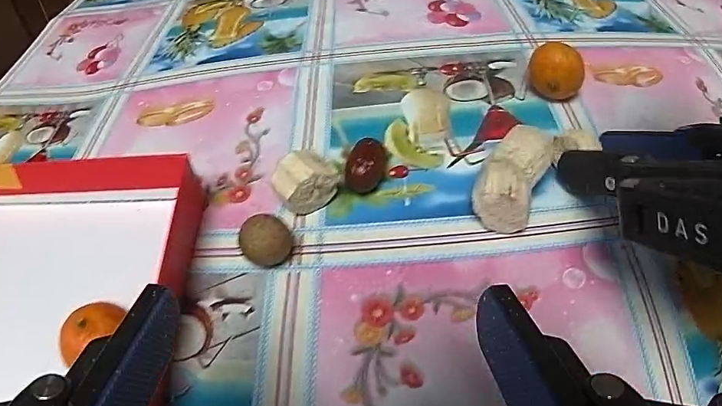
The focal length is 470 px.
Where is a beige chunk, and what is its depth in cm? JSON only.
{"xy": [305, 179], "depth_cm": 19.8}
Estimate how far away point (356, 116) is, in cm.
25.8
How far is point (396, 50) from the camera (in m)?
0.297
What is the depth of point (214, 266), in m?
0.199
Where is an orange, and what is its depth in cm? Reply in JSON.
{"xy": [556, 68], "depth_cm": 22.5}
